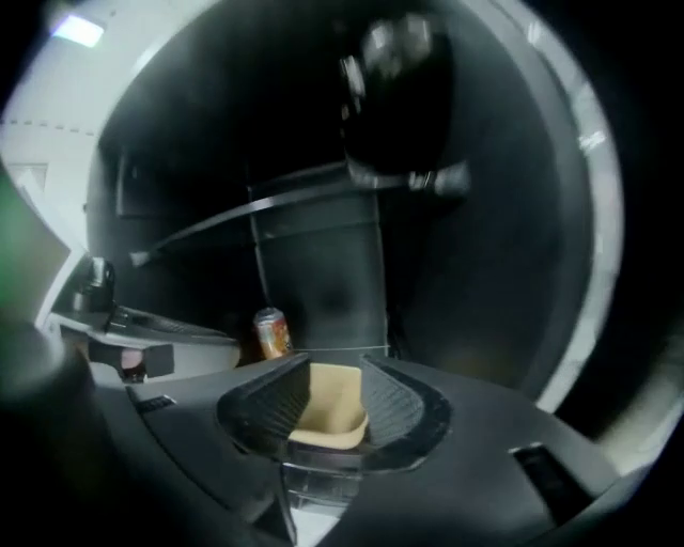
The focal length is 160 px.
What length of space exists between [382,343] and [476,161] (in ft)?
1.301

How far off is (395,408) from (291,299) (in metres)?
0.354

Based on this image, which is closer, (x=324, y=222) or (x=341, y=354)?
(x=324, y=222)

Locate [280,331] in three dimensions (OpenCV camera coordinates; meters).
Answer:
(-0.123, 0.117, 0.306)

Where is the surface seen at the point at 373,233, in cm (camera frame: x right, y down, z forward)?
(6.9, -8.6, 33.5)

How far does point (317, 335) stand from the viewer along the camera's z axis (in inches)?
15.69

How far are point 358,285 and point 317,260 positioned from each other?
0.356ft

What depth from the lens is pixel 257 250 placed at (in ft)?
1.219

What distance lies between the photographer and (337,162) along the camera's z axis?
0.301 m

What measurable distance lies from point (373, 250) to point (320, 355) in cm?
30.4

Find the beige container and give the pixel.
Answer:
[326,413]

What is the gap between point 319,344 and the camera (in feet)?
1.319

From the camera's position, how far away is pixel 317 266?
0.364m

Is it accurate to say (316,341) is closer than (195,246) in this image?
No

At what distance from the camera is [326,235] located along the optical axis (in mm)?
346

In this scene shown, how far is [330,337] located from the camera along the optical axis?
1.294ft

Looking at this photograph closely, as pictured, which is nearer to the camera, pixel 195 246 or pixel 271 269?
pixel 195 246

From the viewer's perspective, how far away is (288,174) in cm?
31.8
